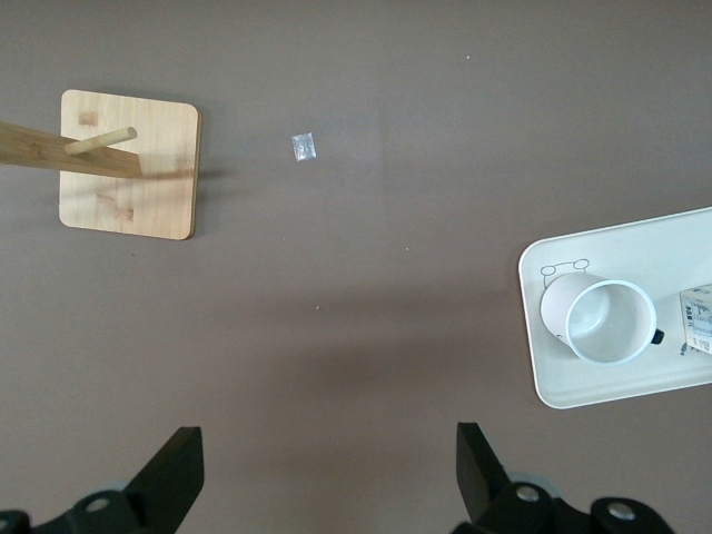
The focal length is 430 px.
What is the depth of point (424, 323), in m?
0.542
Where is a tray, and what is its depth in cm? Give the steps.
Pixel: (661, 255)
Endpoints: (611, 227), (640, 396)
Size in the image = sqrt((640 - 611)**2 + (396 - 227)**2) = 171 px
Physical size ~ 22.3 cm
Distance = focal length * physical size / size in the image = 430 * 22.3 / 171 = 56.1 cm
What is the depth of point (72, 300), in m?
0.546
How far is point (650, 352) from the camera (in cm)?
54.2
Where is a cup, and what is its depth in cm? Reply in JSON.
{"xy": [604, 317], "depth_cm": 53.7}
